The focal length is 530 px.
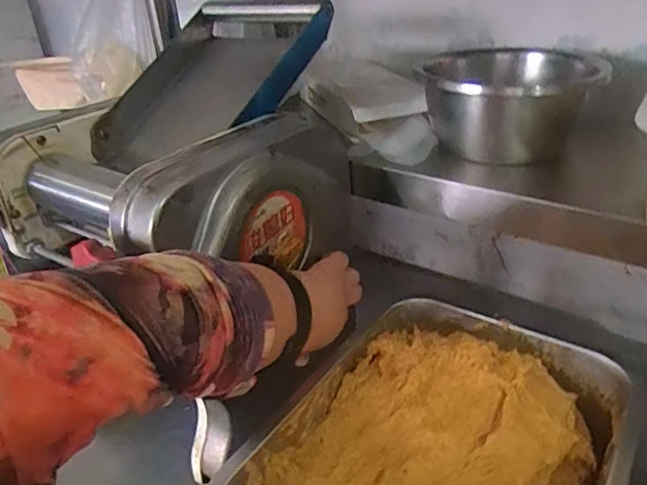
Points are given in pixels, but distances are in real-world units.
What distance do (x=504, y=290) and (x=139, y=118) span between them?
621 mm

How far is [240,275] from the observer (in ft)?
1.153

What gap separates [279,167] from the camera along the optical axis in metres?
0.449

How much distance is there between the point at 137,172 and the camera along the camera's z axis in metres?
0.412

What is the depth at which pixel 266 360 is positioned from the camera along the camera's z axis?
14.69 inches

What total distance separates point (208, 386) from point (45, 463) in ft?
0.344

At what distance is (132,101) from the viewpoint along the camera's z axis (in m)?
0.635

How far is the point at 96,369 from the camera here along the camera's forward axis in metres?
0.244

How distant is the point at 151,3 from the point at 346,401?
1.990 ft

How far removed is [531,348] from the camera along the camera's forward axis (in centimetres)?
54.3

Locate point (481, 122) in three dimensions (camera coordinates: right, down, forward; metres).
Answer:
(0.166, -0.127, 0.560)

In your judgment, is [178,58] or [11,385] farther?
[178,58]

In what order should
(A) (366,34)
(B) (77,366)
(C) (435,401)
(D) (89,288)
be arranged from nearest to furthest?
(B) (77,366) → (D) (89,288) → (C) (435,401) → (A) (366,34)

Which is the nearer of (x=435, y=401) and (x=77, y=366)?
(x=77, y=366)

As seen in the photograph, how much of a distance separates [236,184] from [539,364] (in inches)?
13.54

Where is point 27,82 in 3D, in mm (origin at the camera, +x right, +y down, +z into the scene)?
(-447, -242, 804)

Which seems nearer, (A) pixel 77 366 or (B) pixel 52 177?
(A) pixel 77 366

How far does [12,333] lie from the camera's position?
0.714 ft

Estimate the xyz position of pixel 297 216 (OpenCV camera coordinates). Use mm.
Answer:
(-24, -24, 496)

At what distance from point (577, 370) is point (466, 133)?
269 mm

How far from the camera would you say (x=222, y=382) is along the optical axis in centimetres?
32.6

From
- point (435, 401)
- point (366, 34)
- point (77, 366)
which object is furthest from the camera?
point (366, 34)

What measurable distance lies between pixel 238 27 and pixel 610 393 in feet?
2.038
